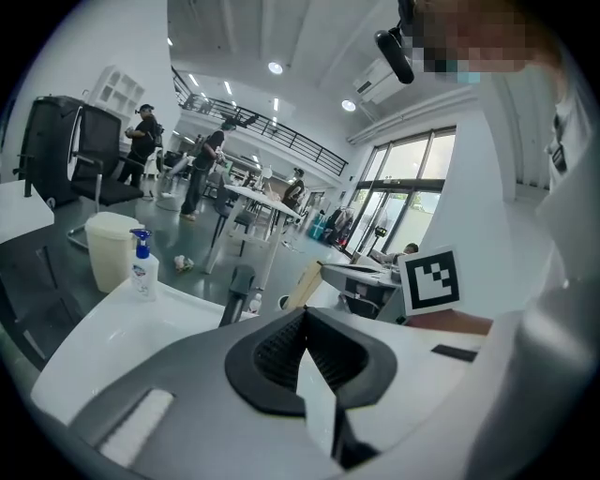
what is distance of point (290,139) to the camera
Report lengths in centimetres.
About 517 cm.
what is distance of point (202,250) to the camera
Report lengths in centimetres.
About 131 cm.
what is distance of point (266,214) to the camera
Report lengths in centimetres.
About 458 cm.
what is distance of point (230,258) to the camera
Report lengths in centimetres.
About 144 cm.
what is distance of point (422,195) to the camera
Report lengths in centimetres.
About 262 cm.
what is distance of point (363,242) to the camera
Report lengths in centimetres.
About 392 cm.
What is the depth value of point (297,112) in centimetres?
About 486 cm.
